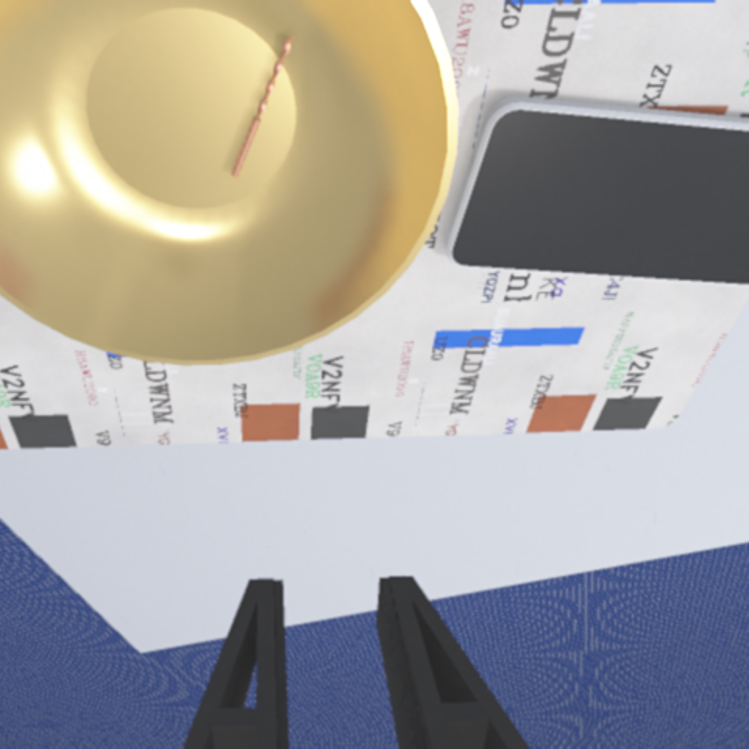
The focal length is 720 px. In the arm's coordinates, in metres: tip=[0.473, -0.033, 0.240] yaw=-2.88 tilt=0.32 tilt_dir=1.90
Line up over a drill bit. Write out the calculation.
Drill bit: pixel (261, 110)
Spot straight below the gripper: (280, 102)
Offset right in the image ≈ -0.008 m
Offset up in the image ≈ -0.001 m
Image right, in the arm's axes = (cos(yaw), sin(yaw)) = (cos(-2.88), sin(-2.88)) = (-0.966, -0.259)
Image up, in the arm's axes = (-sin(yaw), cos(yaw)) = (0.259, -0.966)
Move = offset right × image right + offset up × image up = -0.008 × (-0.966, -0.259) + (-0.001) × (0.259, -0.966) = (0.007, 0.003) m
Target = tip + move = (0.473, -0.033) + (0.007, 0.003) = (0.480, -0.030) m
Distance to move = √(0.007² + 0.003²) = 0.008 m
Lined up to begin with (within 0.02 m)? 0.008 < 0.02, so yes
